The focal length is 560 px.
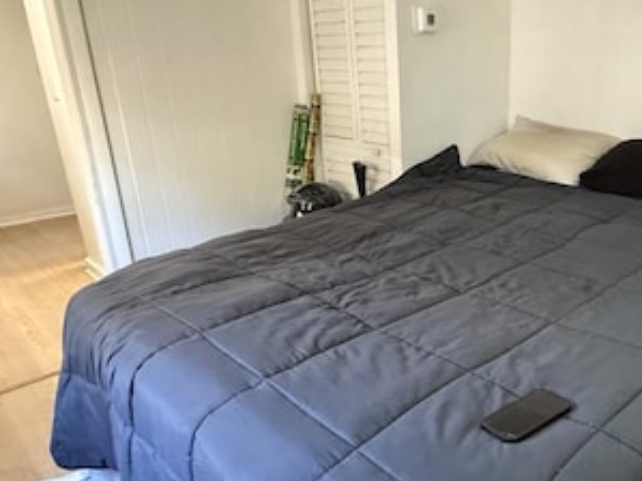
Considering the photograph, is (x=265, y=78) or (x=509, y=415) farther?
(x=265, y=78)

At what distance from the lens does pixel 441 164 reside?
260cm

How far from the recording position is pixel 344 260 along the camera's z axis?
1.63 m

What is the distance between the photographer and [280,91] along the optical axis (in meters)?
3.11

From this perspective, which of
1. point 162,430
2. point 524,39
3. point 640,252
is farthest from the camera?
point 524,39

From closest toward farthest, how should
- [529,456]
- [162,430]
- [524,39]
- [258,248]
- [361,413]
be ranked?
[529,456], [361,413], [162,430], [258,248], [524,39]

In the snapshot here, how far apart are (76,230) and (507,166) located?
3.50m

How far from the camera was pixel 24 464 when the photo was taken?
7.02 feet

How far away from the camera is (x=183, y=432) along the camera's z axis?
1.06 metres

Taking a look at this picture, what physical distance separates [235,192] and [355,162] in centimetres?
66

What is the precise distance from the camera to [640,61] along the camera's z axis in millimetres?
2171

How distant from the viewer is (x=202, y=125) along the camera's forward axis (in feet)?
9.64

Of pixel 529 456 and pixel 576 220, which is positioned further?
pixel 576 220

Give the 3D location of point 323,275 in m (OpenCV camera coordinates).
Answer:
(0.03, 0.09, 1.53)

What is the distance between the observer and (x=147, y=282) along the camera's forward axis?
62.8 inches

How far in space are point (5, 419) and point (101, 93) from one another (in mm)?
1331

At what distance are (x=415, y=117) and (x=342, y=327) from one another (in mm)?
1609

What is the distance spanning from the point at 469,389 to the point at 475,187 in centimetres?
151

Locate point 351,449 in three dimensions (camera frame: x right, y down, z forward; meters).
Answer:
(0.06, 0.32, 0.87)

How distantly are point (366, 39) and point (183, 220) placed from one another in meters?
1.26

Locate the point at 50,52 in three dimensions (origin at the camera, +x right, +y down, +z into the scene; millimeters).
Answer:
(-1262, -936, 3222)

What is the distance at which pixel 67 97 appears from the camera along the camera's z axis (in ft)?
9.61

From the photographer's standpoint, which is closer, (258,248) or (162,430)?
(162,430)
